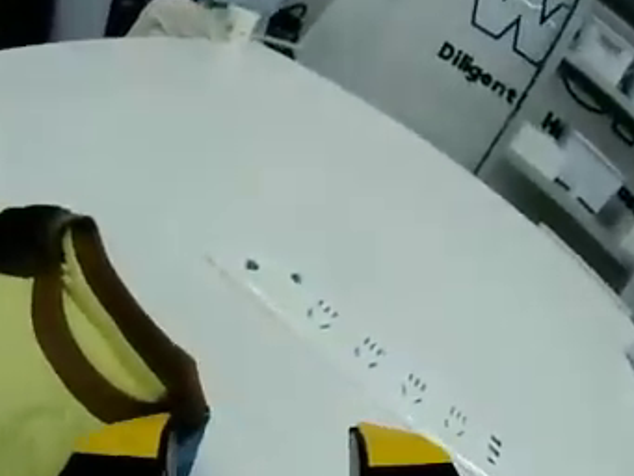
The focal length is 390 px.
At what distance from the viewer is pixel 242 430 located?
181 mm

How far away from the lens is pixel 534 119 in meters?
2.002

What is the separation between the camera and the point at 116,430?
8.2 cm

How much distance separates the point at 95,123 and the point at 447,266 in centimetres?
38.5

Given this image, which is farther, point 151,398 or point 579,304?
point 579,304

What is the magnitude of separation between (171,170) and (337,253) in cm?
15.9

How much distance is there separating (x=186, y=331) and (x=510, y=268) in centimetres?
43.9

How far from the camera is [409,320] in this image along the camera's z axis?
0.309m

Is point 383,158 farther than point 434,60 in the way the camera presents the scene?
No

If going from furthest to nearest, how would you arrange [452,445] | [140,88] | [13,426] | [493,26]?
[493,26] > [140,88] > [452,445] > [13,426]

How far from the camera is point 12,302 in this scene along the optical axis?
0.161m

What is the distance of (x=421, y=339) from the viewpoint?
0.298 metres

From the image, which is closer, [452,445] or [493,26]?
[452,445]

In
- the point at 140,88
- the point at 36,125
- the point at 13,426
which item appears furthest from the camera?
the point at 140,88

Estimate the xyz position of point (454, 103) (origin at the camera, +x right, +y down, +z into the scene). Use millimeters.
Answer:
(847, -799, 2176)

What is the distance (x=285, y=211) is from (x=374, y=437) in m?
0.269

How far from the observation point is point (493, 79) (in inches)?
79.63

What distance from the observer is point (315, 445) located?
192 millimetres

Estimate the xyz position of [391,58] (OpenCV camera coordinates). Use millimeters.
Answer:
(488, -1095, 2225)

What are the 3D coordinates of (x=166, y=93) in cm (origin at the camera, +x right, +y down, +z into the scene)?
(-17.8, -17.8, 43.1)

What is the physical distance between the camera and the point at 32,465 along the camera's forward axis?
11.2cm

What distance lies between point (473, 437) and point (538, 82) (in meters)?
1.720

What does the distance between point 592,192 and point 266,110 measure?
1891 millimetres
